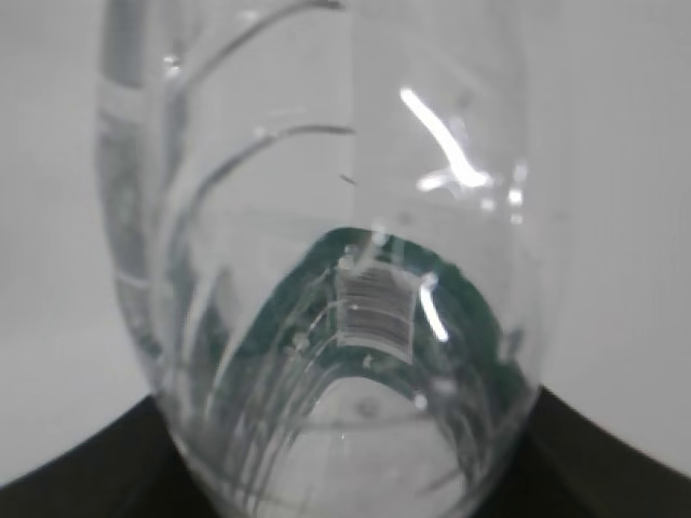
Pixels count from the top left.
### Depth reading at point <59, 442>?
0.305m

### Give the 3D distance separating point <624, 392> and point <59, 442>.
0.374m

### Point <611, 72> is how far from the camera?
0.391m

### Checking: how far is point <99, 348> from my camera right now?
0.321m

